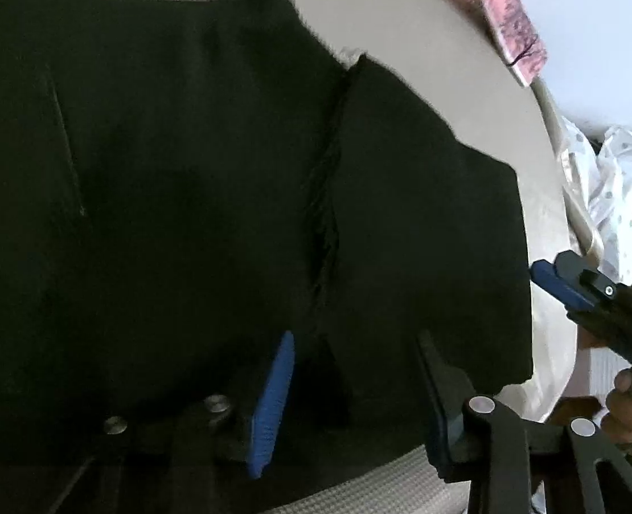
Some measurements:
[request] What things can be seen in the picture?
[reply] Dark cloth, pale padded surface, gripper jaws, dotted white material, part of a hand
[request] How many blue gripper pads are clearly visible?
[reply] Two blue pads are clearly visible.
[request] Give me the direct distance from the white dotted cloth near (619,190) to point (341,133). Give it in cm. Round it.
[reply] 115 cm
[request] camera to the white dotted cloth near (619,190) distance pls
Give it in cm. Round it.
[reply] 80 cm
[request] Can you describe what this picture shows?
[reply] A dark piece of fabric lies over a pale, rounded surface, with black and blue gripper parts reaching in from the bottom and right.
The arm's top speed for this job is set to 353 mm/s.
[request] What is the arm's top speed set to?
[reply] 353 mm/s
[request] What's the length of the vector from point (291,186) to point (161,207)? Give it in cm. Round it.
[reply] 6 cm
